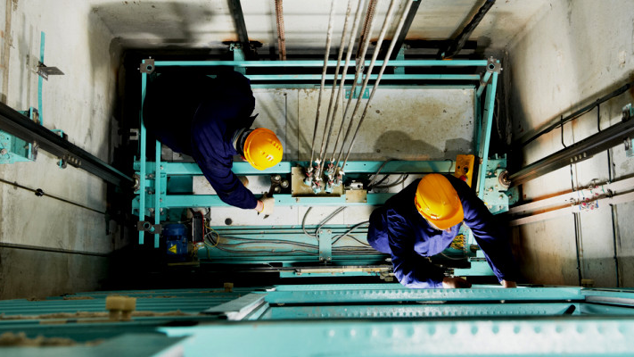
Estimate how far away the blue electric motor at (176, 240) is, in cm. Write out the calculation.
Opposite edges: (174, 223), (174, 261)
Real size ~ 30.5 cm
Apparent size = 261 - 223 = 38 px
Focal length ~ 490 px
Depth = focal length * real size / apparent size = 490 * 30.5 / 38 = 393.3 cm
